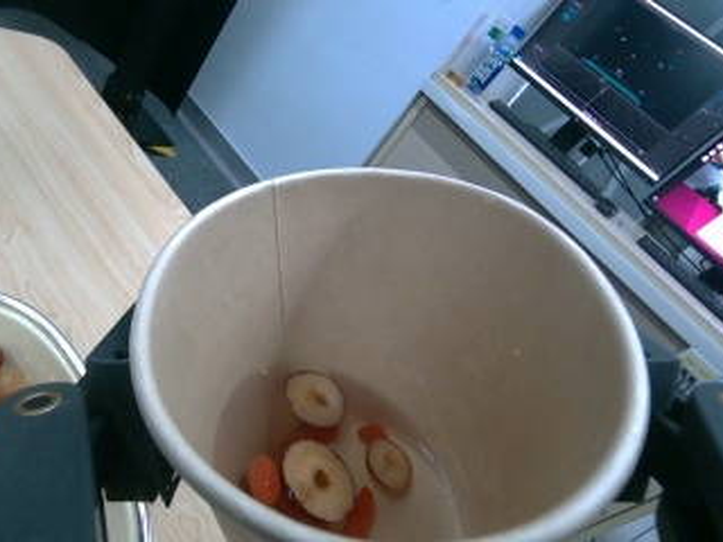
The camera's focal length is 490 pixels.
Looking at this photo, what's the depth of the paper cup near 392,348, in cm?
12.6 cm from the camera.
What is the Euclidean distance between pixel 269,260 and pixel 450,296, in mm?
Estimated: 40 mm.
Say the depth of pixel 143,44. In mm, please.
Somewhere near 1402 mm.
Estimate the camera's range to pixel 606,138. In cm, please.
Approximately 156.2 cm.
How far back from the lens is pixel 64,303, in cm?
33.8 cm or so.
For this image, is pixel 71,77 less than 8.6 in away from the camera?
No
